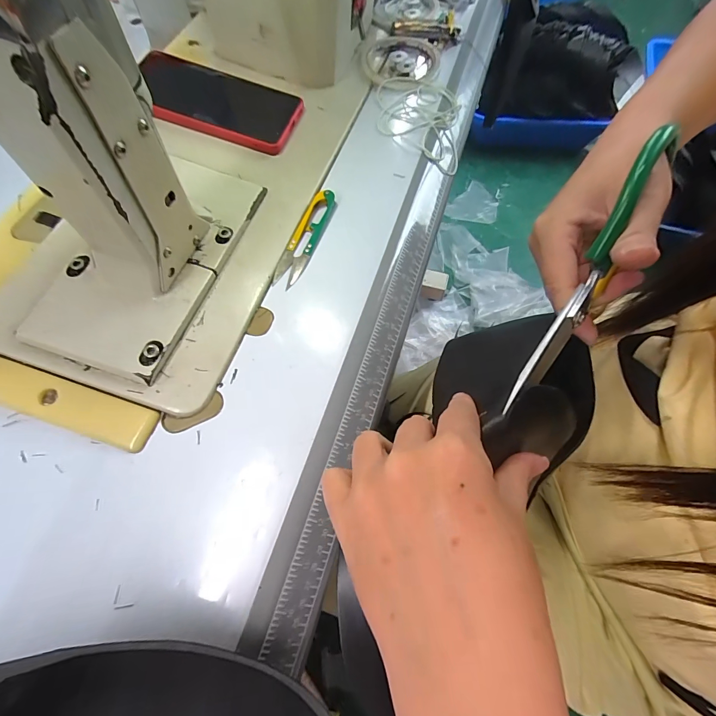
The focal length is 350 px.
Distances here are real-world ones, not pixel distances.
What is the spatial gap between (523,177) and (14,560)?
1634mm

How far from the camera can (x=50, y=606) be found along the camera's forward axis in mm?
193

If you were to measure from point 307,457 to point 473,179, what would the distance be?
4.860 ft

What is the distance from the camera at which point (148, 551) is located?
8.31 inches

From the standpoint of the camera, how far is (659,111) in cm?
20.7

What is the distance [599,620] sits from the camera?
0.849 ft

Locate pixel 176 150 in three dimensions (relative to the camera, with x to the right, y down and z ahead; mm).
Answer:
(-169, -193, 326)

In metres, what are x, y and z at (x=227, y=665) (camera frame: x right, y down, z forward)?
(-0.063, 0.147, 0.167)

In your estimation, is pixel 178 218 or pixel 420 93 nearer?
pixel 178 218

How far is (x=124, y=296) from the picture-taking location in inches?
10.21

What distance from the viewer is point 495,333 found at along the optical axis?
26.1 cm

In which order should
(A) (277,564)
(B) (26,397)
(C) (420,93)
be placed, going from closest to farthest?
1. (A) (277,564)
2. (B) (26,397)
3. (C) (420,93)

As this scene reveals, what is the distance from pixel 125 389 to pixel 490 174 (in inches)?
60.36

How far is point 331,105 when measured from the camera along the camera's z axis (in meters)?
0.382

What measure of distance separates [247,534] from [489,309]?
3.513 feet

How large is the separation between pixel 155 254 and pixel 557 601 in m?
0.386

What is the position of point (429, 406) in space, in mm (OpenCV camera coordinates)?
(79, 53, 384)

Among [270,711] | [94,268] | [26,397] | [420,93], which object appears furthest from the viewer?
[420,93]

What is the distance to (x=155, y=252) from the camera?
0.237m

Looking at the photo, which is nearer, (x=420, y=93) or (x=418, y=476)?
(x=418, y=476)

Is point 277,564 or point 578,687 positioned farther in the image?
point 578,687

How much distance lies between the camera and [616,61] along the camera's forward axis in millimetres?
1176

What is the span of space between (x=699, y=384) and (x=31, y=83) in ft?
1.216
